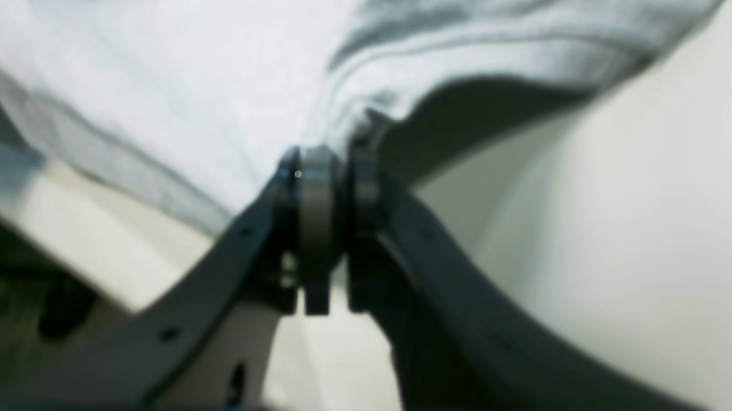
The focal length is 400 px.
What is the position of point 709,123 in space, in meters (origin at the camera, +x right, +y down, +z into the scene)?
(0.135, -0.033, 0.169)

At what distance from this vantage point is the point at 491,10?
190mm

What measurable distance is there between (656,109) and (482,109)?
0.069 metres

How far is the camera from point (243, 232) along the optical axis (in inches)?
3.31

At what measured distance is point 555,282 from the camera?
170 millimetres

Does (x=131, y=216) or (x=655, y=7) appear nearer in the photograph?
(x=655, y=7)

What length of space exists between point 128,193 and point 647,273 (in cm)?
28.0

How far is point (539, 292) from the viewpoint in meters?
0.171

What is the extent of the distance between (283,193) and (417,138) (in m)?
0.107

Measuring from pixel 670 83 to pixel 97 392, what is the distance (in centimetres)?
21.7

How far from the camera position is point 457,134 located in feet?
0.604

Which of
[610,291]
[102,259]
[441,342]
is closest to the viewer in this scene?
[441,342]

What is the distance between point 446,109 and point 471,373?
0.150 meters

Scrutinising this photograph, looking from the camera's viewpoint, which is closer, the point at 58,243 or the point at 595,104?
the point at 595,104

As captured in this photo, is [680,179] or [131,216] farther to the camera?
[131,216]

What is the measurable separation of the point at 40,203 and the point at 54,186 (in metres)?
0.017

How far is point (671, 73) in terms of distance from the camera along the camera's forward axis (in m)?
0.177

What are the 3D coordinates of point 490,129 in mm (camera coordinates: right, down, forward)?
(54, -34, 181)

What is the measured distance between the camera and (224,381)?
0.216ft

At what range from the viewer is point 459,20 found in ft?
0.621

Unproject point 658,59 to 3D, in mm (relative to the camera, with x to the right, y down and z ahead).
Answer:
(124, -62, 180)

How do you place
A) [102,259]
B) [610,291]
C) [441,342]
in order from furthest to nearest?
1. [102,259]
2. [610,291]
3. [441,342]

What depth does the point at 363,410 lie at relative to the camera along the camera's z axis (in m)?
0.183
